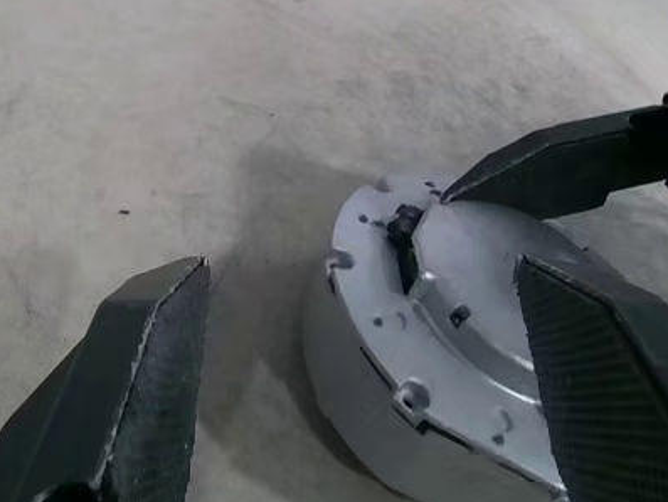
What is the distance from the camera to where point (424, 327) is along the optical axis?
0.10 meters

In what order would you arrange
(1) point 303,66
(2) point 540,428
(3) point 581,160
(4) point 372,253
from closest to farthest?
(2) point 540,428
(4) point 372,253
(3) point 581,160
(1) point 303,66

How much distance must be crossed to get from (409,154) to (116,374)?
131 millimetres

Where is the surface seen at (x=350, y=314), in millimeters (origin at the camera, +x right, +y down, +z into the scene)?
(2, 9, 100)

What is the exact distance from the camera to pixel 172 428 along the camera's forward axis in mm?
87

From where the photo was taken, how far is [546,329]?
0.10m

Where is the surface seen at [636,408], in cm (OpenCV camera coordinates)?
(3.1, 1.6, 7.1)

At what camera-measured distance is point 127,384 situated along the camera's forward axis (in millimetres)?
65

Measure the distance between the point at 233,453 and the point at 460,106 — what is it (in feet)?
0.47

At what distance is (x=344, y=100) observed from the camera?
7.35 inches

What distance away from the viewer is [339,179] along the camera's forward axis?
6.52 inches

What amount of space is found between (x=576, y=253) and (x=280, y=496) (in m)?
0.09

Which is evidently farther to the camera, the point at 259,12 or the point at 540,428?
the point at 259,12

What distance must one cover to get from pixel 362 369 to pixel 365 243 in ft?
0.09

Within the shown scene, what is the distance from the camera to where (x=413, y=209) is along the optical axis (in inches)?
4.99

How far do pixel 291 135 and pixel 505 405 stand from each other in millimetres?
100

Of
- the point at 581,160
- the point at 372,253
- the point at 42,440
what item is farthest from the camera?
the point at 581,160

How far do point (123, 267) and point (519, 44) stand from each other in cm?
19.3

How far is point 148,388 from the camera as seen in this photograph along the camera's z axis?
2.82 inches

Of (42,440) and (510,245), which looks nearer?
(42,440)

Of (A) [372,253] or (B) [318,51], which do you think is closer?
(A) [372,253]

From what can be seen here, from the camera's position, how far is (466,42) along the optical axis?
0.783 feet

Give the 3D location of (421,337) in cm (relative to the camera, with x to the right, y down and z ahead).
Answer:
(1.3, 1.3, 9.8)
